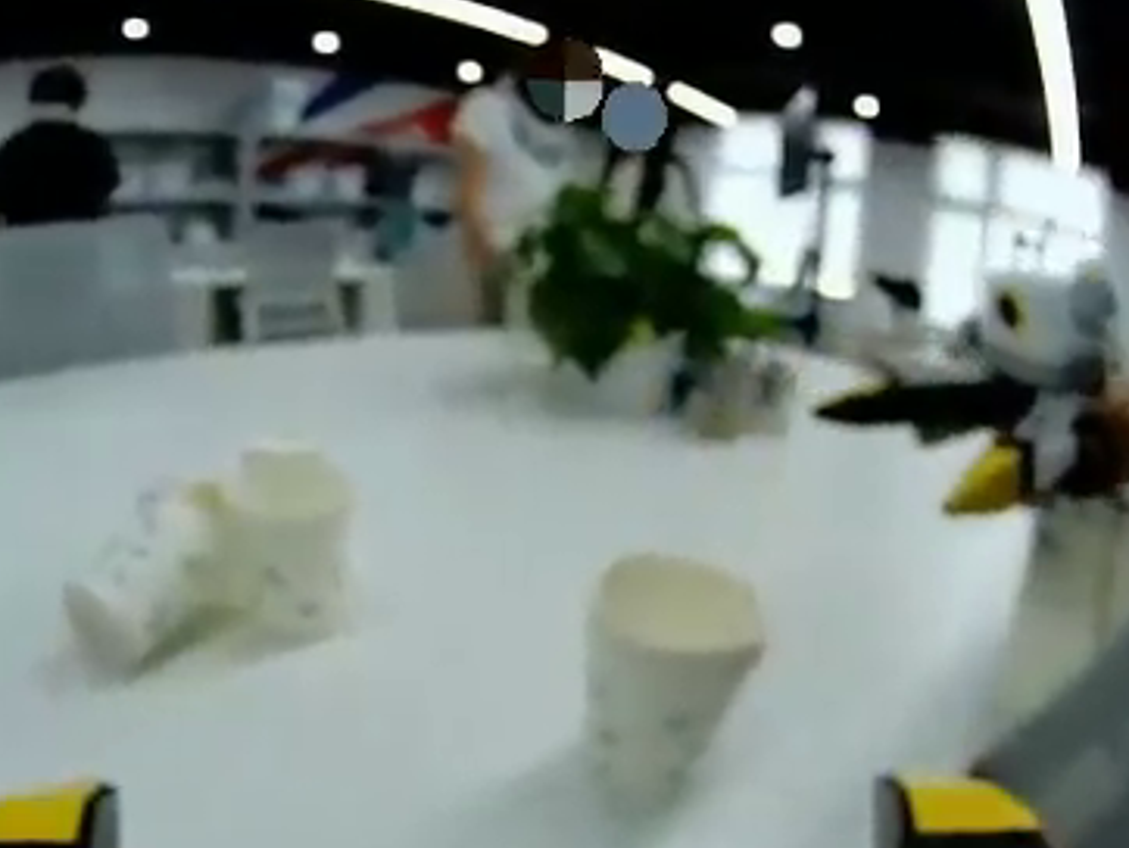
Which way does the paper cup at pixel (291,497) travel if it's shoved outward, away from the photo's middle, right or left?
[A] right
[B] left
B
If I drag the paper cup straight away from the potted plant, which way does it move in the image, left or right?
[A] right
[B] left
B
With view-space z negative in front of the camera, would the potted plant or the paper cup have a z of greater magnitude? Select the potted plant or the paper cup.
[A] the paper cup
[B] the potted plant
B
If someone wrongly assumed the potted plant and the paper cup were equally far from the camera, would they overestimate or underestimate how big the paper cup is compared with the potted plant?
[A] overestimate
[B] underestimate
A
